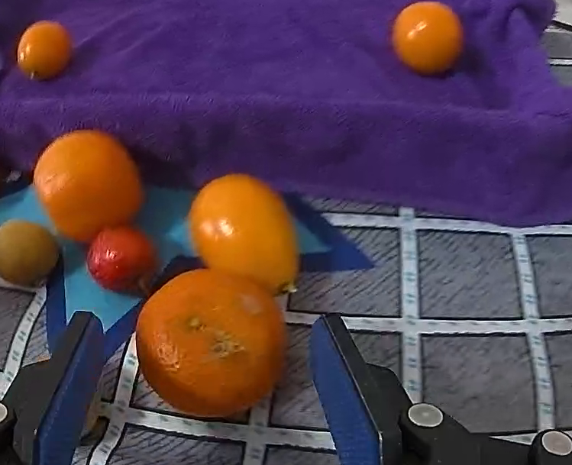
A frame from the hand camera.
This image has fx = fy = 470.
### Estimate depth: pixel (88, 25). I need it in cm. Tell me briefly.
That's 26.5 cm.

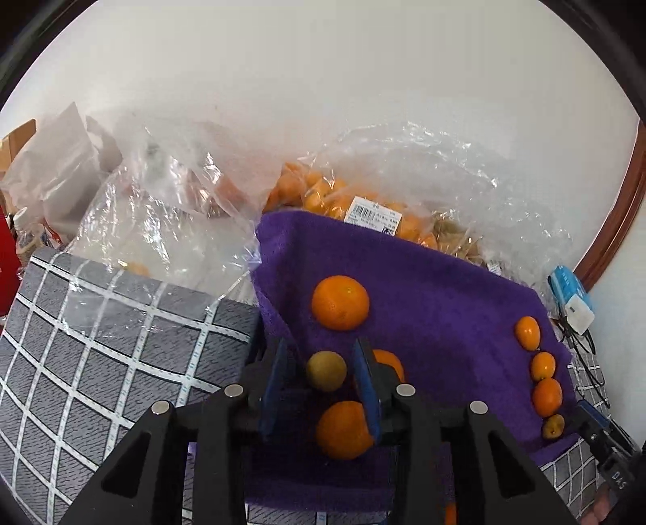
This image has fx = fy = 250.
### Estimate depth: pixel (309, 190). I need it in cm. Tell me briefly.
That's 27.0 cm.

